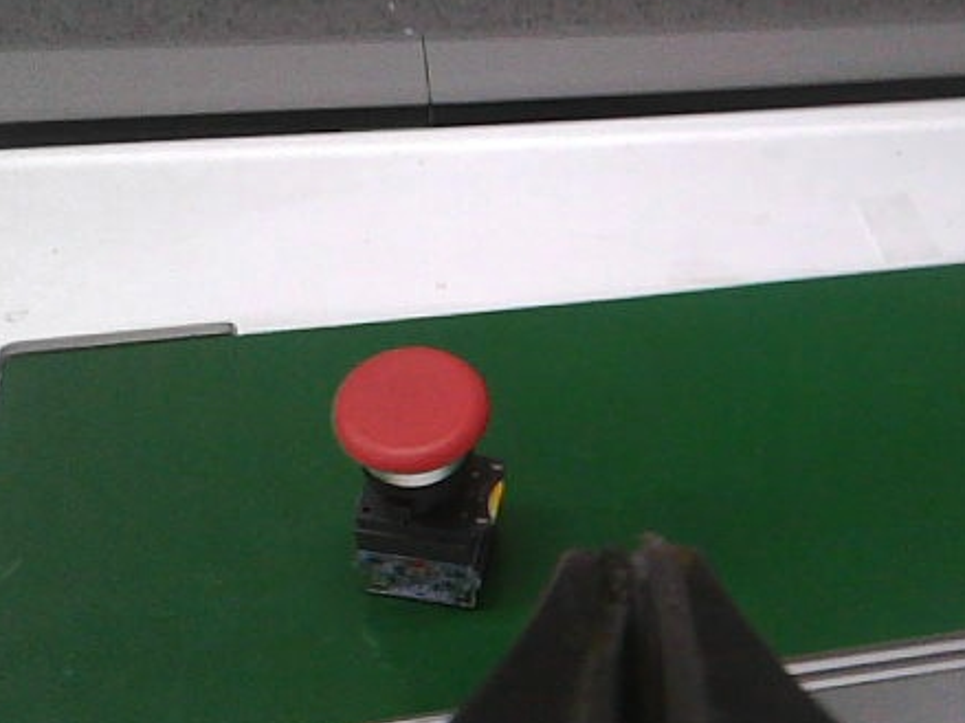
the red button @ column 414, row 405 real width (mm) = 38
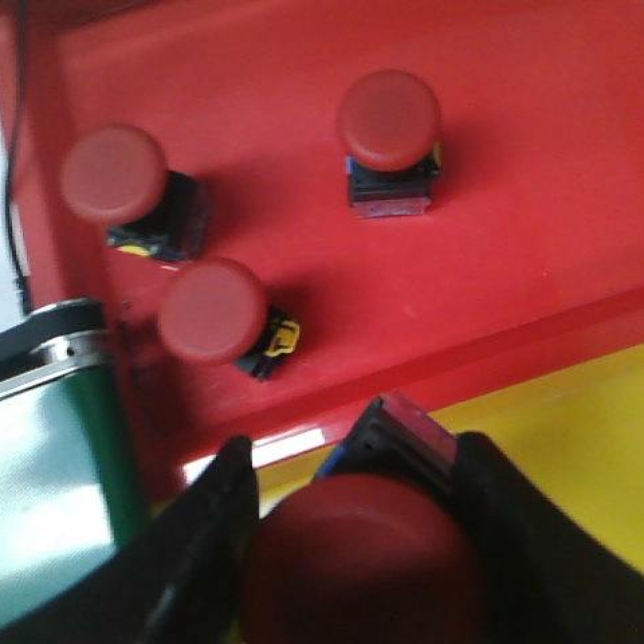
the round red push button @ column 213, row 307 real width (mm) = 37
